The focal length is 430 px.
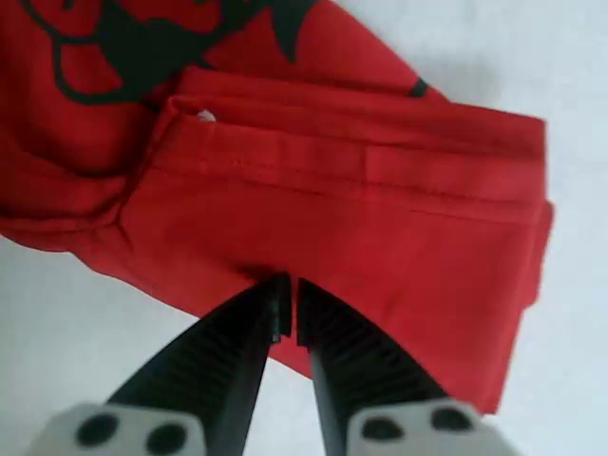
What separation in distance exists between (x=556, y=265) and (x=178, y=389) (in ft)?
0.474

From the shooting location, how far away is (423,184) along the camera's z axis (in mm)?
139

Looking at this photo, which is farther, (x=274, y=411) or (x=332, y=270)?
(x=274, y=411)

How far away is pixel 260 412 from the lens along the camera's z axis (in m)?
0.182

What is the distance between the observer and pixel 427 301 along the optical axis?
153mm

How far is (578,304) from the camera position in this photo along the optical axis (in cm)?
17.0

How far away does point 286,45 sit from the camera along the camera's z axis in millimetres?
131

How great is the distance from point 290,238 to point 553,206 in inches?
3.57

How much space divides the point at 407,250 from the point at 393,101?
50 mm

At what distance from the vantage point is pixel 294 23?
0.425ft

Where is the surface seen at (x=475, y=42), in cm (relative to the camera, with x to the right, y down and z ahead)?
(5.2, -6.0, 13.9)

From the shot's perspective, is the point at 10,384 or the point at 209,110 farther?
the point at 10,384

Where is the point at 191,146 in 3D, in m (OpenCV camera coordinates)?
(-0.039, -0.026, 0.136)

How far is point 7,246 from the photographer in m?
0.153

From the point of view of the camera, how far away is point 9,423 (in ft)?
0.584

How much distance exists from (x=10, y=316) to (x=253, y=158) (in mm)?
113
